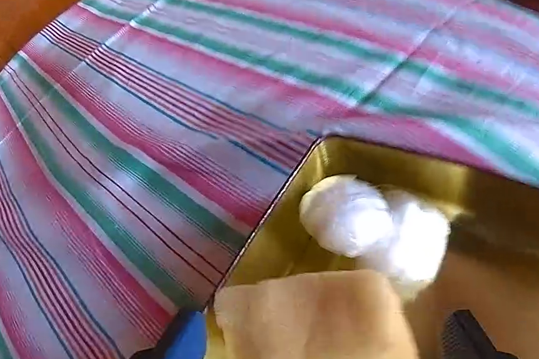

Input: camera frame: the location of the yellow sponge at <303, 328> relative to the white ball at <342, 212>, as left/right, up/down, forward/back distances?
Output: 15 mm left, 41 mm down and 31 mm back
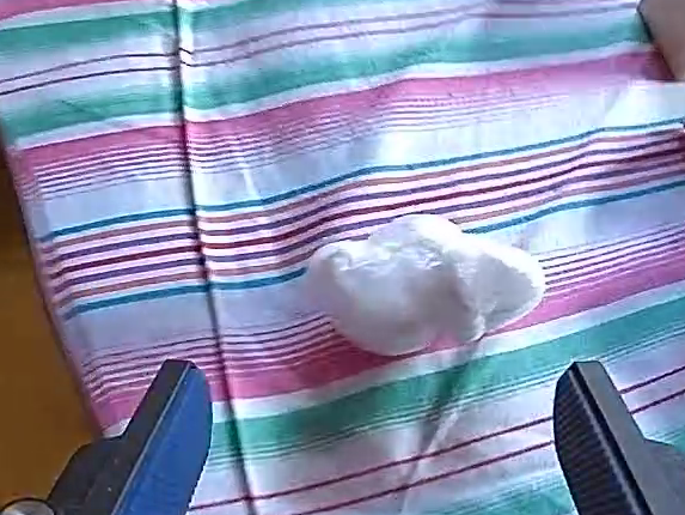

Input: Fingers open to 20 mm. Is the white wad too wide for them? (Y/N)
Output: Y
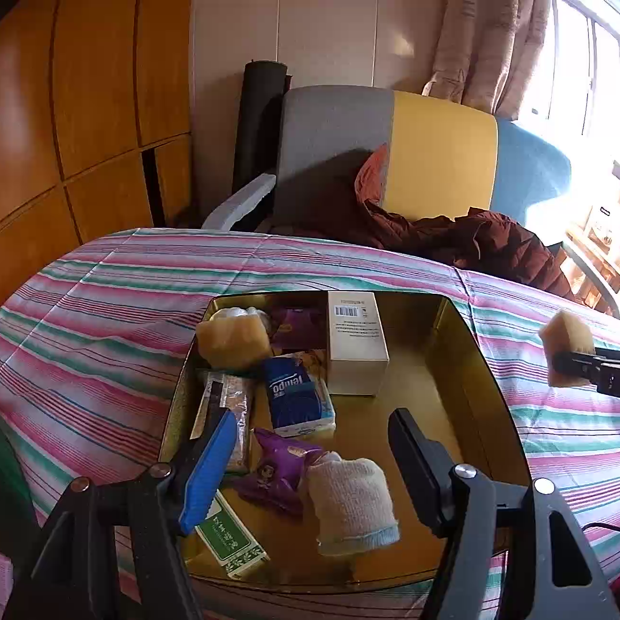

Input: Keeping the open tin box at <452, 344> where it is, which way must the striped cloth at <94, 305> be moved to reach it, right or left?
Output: right
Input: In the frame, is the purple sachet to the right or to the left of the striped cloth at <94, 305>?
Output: right
